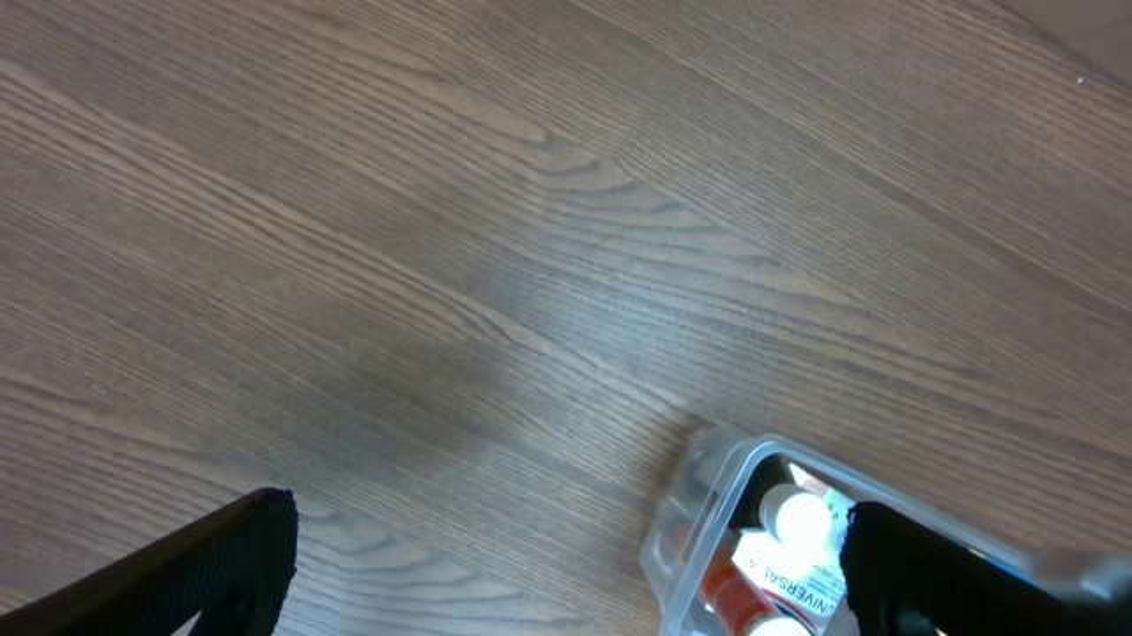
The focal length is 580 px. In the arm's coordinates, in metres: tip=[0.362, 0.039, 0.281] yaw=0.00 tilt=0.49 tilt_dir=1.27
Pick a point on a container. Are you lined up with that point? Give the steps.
Container: at (710, 502)
Where the gripper would land: (499, 374)
Error right in the image ≈ 0.114 m
Error up in the image ≈ -0.065 m
Image right, in the arm's axes = (cos(yaw), sin(yaw)) = (cos(0.00), sin(0.00)) = (1.000, 0.000)
Image up, in the arm's axes = (-sin(yaw), cos(yaw)) = (0.000, 1.000)
Move = error right × image right + error up × image up = 0.114 × (1.000, 0.000) + (-0.065) × (0.000, 1.000) = (0.114, -0.065) m
Goal = tip + move = (0.362, 0.039) + (0.114, -0.065) = (0.476, -0.026) m
Length of the move = √(0.114² + (-0.065)²) = 0.131 m
Lined up (within 0.02 m)? 0.131 ≥ 0.02, so no
